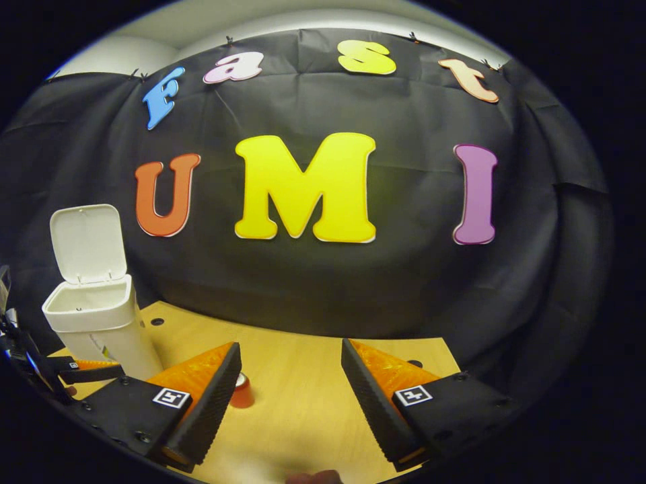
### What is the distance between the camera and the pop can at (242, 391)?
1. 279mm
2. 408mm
1

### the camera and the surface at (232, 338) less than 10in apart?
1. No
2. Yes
1

